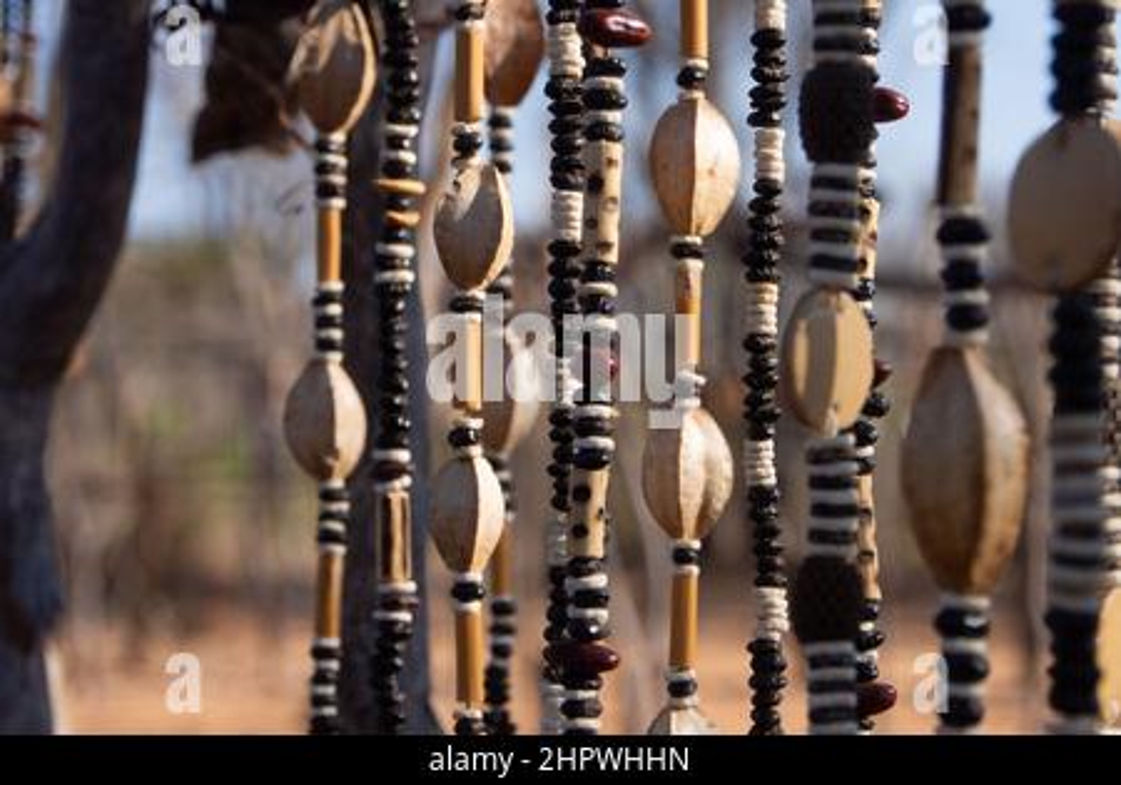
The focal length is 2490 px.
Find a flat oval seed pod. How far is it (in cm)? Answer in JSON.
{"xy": [965, 472], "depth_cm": 32.1}
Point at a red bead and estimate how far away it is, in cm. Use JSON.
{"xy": [614, 28], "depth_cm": 39.7}
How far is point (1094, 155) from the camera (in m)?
0.324
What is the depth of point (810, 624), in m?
0.339
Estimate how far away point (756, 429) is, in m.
0.420
